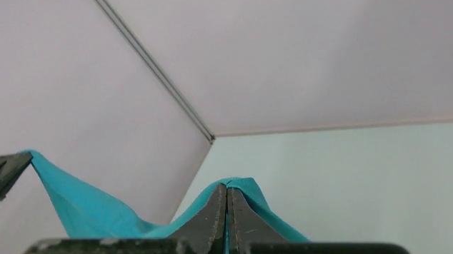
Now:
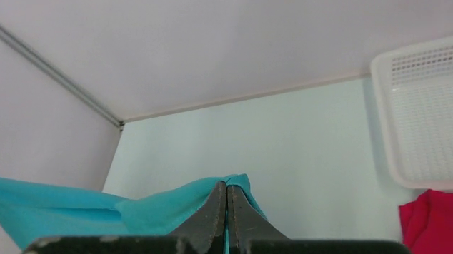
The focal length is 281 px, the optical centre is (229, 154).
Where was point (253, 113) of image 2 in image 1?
[338, 143]
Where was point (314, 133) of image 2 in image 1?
[401, 170]
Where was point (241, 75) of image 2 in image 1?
[332, 106]
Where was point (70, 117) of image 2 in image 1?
[174, 125]
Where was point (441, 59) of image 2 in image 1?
out of view
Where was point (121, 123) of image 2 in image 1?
[213, 137]
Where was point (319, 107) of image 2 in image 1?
[410, 146]
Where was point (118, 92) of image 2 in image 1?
[216, 109]
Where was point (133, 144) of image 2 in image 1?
[220, 157]
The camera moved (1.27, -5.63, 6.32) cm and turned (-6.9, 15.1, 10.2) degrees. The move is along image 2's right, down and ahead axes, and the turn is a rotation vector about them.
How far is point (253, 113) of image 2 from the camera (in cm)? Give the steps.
In image 1: (338, 143)
Lens distortion: small
With the camera's turn undone = (338, 143) rotated by (6.9, -15.1, -10.2) degrees = (254, 99)
Shift in y = 99 - 113 = -14 px
Pixels from centre = 99 - 154 = -55 px
Depth = (focal length · move down - pixels from centre · move ahead) / shift = (281 · (-5.63) - (-55) · 6.32) / (-14) = (-1582.03 - (-347.6)) / (-14) = -1234.43 / (-14) = 88.2 cm
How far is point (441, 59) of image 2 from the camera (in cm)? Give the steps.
In image 1: out of view, so can't triangulate
Estimated depth ≈ 64.3 cm
